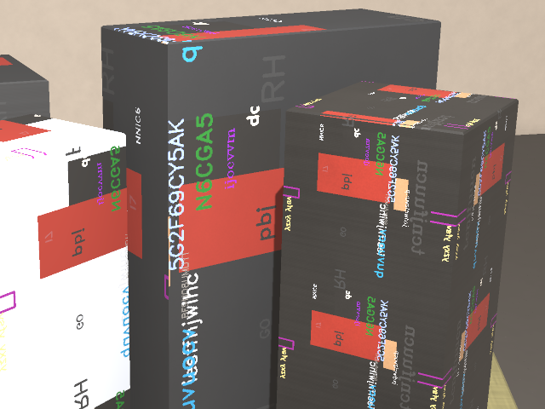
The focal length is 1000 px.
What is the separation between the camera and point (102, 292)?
0.446m

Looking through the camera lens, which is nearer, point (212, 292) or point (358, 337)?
point (358, 337)

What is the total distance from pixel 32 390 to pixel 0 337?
3.4cm

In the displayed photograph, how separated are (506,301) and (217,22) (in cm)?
227.6

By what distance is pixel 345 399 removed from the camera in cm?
41.8

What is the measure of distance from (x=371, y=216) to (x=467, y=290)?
0.170ft

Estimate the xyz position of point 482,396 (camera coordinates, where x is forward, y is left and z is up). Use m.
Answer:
(0.459, -0.096, -0.088)

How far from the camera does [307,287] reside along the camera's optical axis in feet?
1.353

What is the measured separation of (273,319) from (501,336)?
2.035 meters

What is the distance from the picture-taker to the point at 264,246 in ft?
1.505

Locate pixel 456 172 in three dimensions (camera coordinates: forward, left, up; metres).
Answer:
(0.369, -0.067, 0.012)

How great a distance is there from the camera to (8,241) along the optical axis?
394 millimetres

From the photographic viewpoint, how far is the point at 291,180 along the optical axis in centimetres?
40.3

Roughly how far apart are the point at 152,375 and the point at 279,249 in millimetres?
82

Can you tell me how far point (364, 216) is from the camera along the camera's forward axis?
392 millimetres

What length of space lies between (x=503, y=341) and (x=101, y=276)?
2064 millimetres

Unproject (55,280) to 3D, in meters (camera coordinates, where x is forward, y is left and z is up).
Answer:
(0.420, 0.091, -0.032)

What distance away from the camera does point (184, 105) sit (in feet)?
1.355

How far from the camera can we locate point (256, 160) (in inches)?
17.45
